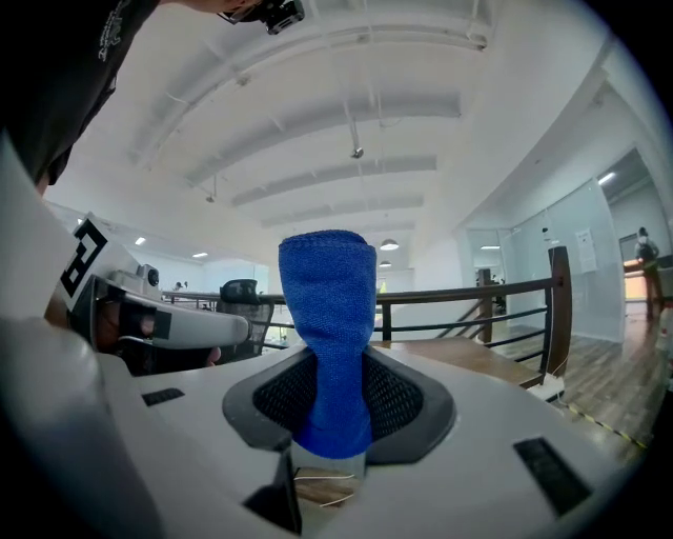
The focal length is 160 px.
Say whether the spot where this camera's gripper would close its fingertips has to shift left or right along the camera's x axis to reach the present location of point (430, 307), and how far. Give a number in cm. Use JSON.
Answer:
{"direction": "right", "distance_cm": 135.9}

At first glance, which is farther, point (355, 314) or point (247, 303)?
point (247, 303)

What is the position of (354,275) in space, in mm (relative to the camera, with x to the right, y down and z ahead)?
(10, 4, 96)

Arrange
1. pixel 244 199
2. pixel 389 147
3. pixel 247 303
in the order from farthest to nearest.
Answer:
pixel 244 199 > pixel 389 147 > pixel 247 303

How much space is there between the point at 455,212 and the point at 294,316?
11.370 ft

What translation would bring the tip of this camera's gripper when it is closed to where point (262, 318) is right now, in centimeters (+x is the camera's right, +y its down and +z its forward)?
(-49.3, 27.5, 85.6)

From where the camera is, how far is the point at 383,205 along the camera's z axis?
453.7 centimetres

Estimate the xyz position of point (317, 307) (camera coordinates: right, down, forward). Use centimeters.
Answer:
(-1.3, 2.4, 9.4)

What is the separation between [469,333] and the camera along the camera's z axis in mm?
1895

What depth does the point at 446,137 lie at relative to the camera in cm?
209.0

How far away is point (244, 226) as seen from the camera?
4960 mm

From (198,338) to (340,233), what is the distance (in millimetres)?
128

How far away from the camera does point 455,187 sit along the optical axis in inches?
92.04

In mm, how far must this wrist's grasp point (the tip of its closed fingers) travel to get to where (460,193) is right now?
3301

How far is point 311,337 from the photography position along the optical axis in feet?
0.316

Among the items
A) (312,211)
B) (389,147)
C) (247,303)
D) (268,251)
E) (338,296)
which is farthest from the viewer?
(268,251)

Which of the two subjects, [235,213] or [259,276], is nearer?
[235,213]

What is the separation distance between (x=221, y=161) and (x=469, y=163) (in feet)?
14.553

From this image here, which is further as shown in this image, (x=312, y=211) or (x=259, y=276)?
(x=259, y=276)

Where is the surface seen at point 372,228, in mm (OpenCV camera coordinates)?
(1297, -1495, 5829)

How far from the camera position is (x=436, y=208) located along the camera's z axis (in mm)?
3377

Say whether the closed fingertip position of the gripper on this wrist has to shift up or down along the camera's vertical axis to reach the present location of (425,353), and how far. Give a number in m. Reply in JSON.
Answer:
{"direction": "down", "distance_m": 0.344}

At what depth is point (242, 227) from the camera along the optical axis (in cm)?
495.5

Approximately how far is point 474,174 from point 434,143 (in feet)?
3.968

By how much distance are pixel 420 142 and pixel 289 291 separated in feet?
12.091

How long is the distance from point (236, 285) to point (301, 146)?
290.4 cm

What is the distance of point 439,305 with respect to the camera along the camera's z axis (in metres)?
2.099
